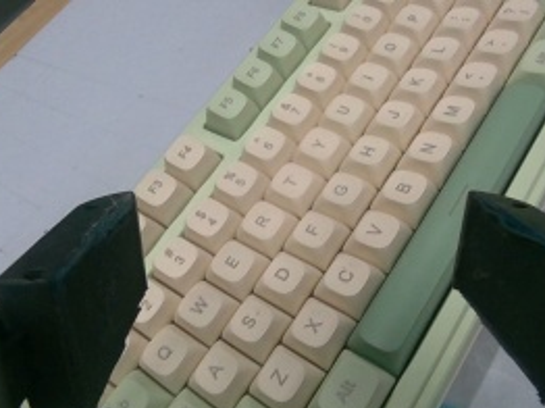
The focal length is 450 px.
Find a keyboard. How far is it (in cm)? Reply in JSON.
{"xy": [398, 105], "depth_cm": 17.3}
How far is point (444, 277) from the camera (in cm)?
14.0
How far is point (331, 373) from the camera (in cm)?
13.3
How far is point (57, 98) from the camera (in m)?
0.301
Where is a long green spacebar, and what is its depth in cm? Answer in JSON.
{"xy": [392, 327], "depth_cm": 13.4}
